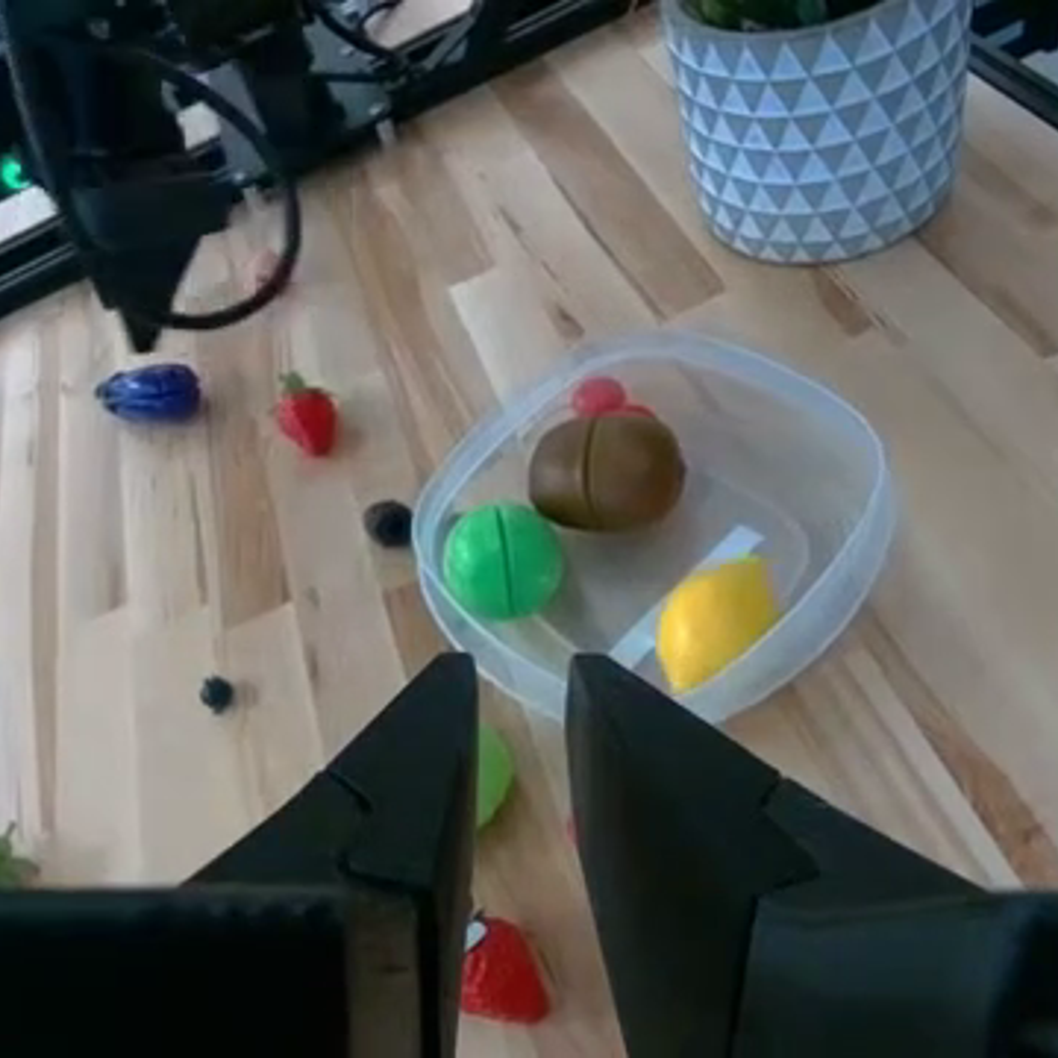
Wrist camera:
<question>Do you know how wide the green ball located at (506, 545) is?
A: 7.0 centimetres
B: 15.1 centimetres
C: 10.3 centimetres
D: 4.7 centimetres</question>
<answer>D</answer>
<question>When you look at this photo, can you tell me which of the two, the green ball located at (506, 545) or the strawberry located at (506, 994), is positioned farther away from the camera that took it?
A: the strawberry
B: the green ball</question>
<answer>B</answer>
